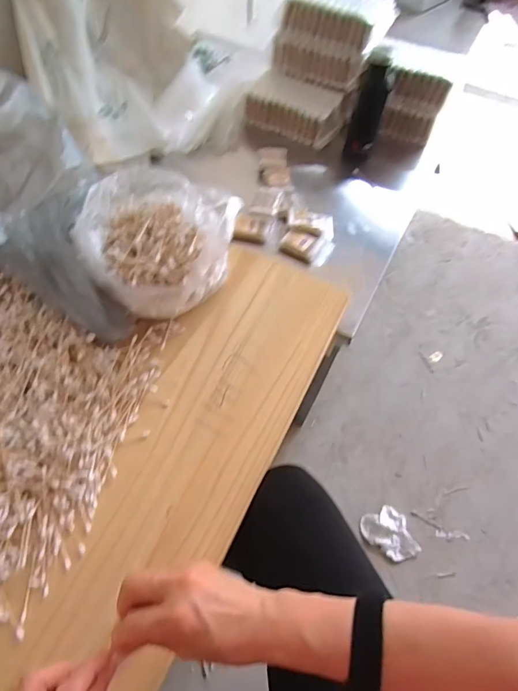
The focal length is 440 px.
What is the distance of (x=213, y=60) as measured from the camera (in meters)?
1.127

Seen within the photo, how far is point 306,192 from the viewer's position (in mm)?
1012

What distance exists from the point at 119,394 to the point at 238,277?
26.6cm

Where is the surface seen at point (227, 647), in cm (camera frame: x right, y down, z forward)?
(-2.3, 21.7, 31.7)

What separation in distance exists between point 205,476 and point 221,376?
0.140 m

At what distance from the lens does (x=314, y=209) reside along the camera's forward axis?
1.042 metres

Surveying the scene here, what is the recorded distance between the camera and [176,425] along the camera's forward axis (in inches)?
22.82

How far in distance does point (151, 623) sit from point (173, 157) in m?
0.872

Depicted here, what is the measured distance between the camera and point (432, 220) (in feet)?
4.753

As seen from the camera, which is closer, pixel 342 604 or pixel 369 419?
pixel 342 604

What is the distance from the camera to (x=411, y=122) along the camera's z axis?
37.93 inches

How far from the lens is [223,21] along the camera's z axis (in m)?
1.410

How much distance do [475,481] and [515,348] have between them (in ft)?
1.380

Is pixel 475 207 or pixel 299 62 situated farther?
pixel 475 207

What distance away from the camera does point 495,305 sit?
126.6 cm

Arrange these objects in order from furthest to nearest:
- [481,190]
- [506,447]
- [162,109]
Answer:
[481,190], [506,447], [162,109]

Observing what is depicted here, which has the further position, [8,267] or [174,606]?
[8,267]

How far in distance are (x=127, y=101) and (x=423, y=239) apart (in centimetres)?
96.8

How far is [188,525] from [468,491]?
2.469 ft

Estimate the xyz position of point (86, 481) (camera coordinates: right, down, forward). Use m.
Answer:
(-0.206, 0.162, 0.527)

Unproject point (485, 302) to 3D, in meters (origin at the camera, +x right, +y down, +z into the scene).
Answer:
(0.654, -0.124, 1.274)

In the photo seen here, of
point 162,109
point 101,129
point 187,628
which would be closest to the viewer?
point 187,628

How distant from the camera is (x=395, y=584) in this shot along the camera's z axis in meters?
0.916
